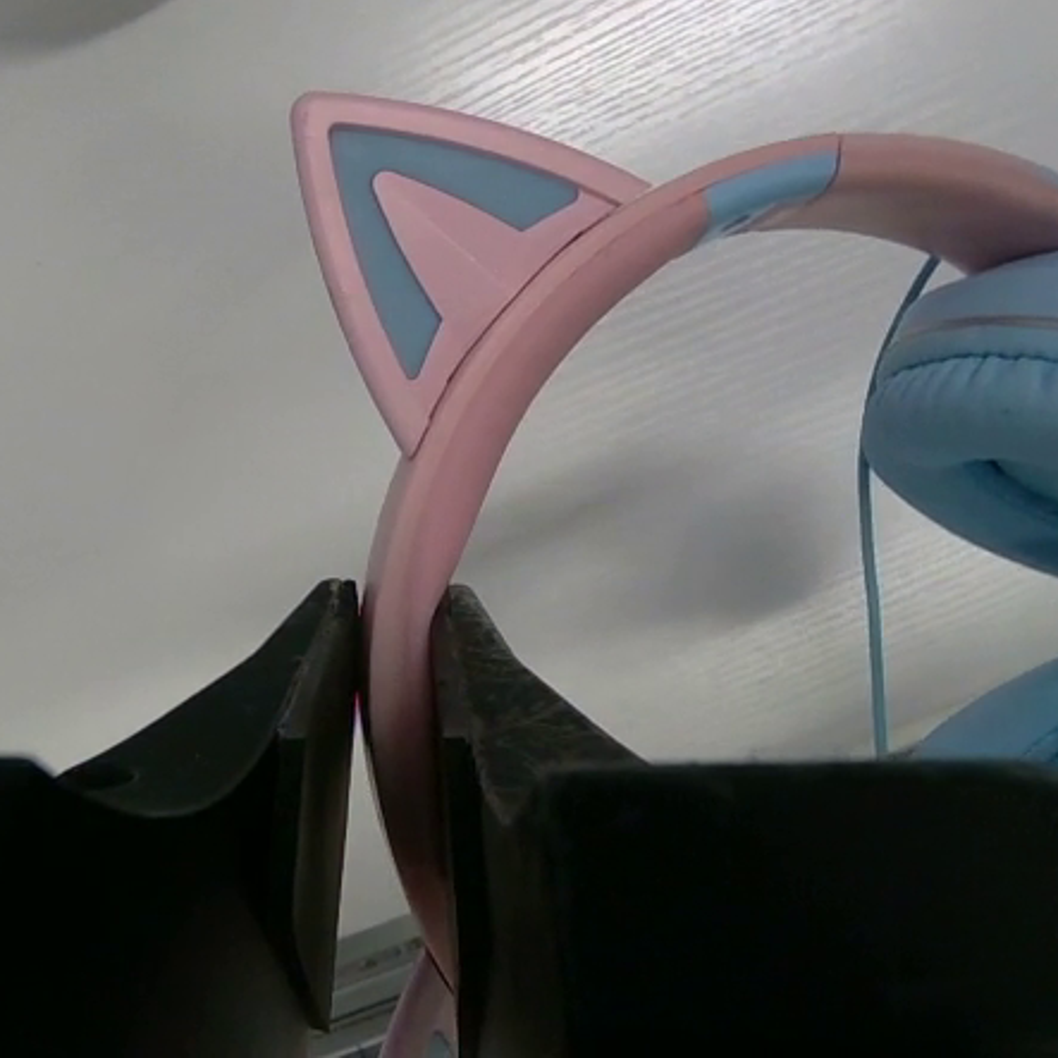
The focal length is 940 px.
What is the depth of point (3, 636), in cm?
33.1
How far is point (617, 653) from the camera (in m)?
0.314
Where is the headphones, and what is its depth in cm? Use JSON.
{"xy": [476, 244], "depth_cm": 13.5}
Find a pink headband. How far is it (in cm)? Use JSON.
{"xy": [517, 292], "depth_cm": 13.4}
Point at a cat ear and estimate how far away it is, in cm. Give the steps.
Position in the image: (438, 208)
Endpoints: (294, 114), (508, 305)
Size in pixels = sqrt((508 - 294)^2 + (305 - 114)^2) = 287 px
Physical size: about 4.4 cm
Distance from the camera = focal length * physical size / size in pixels = 940 * 4.4 / 287 = 14.4 cm
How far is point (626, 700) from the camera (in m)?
0.315
